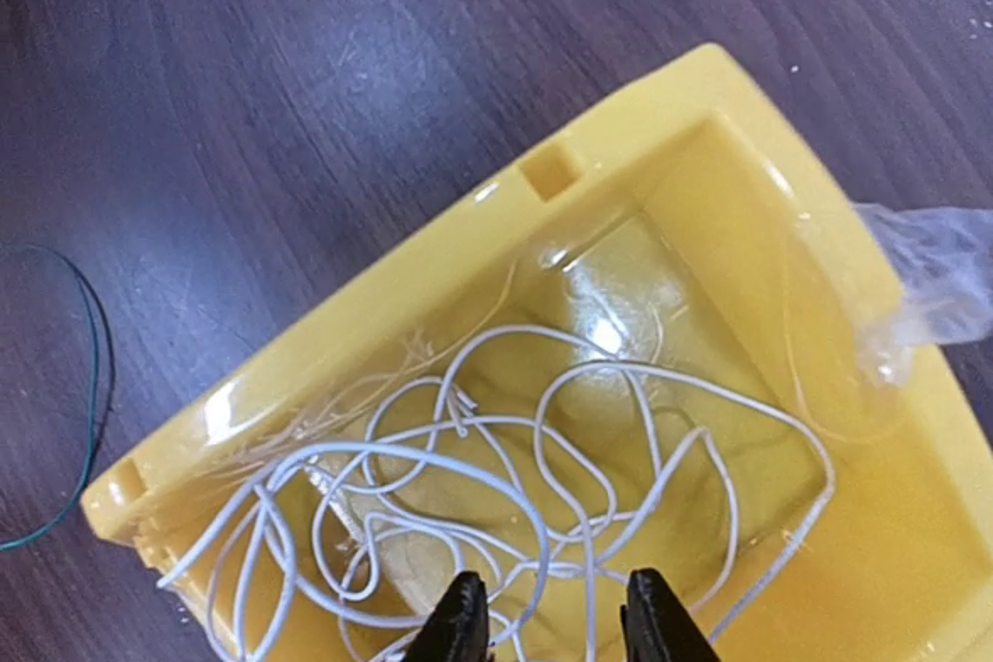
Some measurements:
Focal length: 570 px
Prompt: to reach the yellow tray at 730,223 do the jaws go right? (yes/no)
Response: Yes

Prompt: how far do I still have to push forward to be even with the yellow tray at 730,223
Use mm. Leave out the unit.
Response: 36

